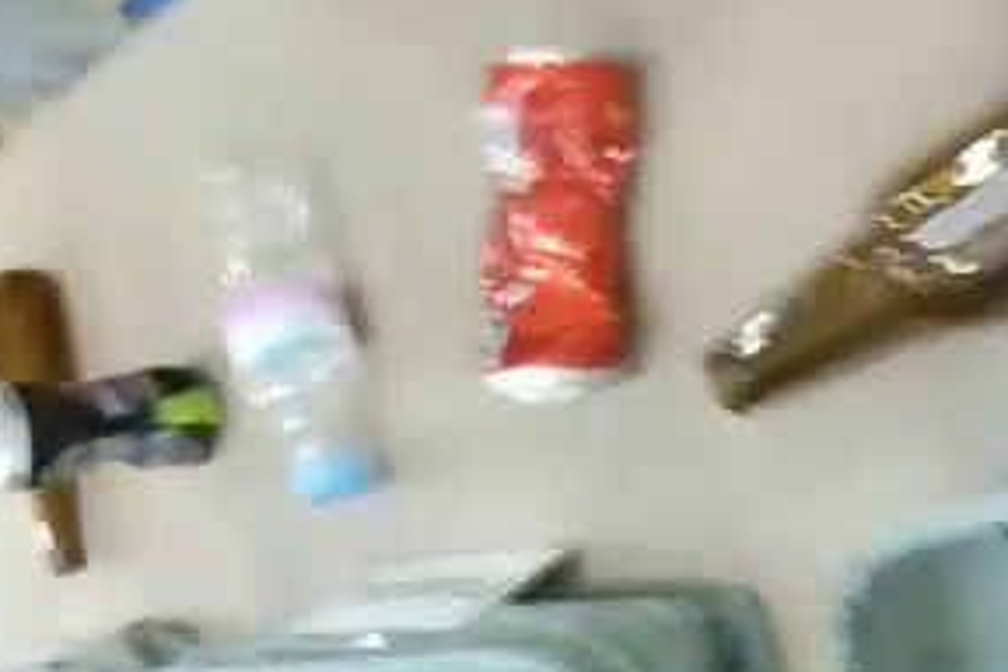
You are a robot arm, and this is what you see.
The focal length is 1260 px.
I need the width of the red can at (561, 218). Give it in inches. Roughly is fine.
around 2 in

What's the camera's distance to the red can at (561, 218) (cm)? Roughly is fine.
around 45 cm

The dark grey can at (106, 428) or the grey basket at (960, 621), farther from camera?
the dark grey can

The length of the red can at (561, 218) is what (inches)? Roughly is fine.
around 5 in

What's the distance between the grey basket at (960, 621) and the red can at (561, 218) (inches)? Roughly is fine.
around 8 in

